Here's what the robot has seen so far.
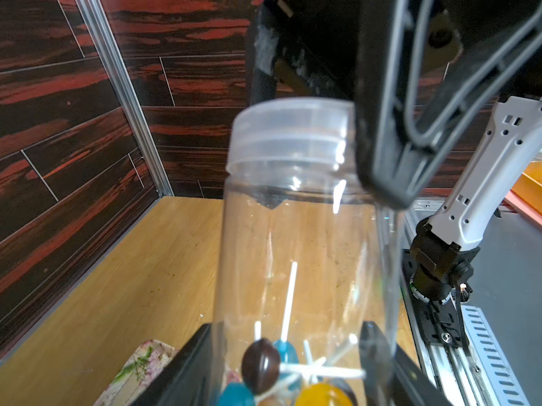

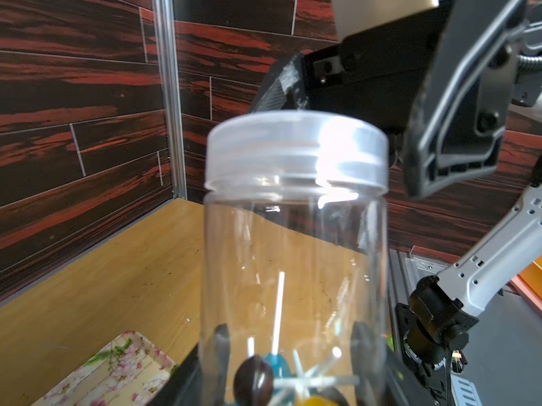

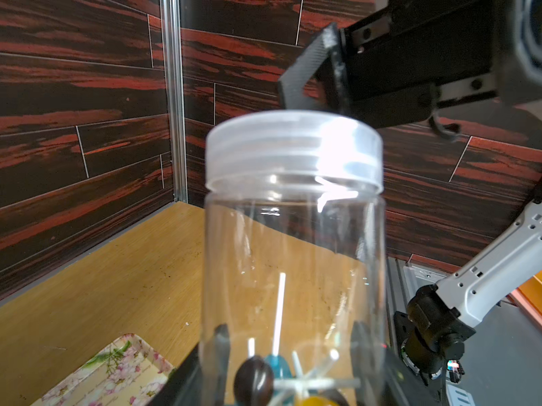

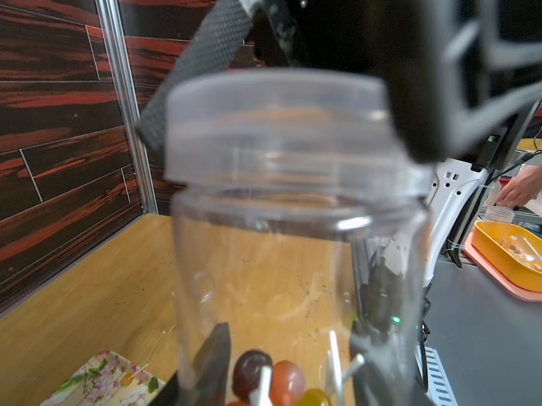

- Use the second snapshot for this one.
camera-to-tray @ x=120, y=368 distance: 35.8 cm
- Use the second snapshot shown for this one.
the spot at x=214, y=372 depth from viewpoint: 6.2 cm
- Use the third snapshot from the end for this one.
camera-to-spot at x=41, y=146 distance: 45.3 cm
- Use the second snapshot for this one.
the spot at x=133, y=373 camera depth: 35.4 cm
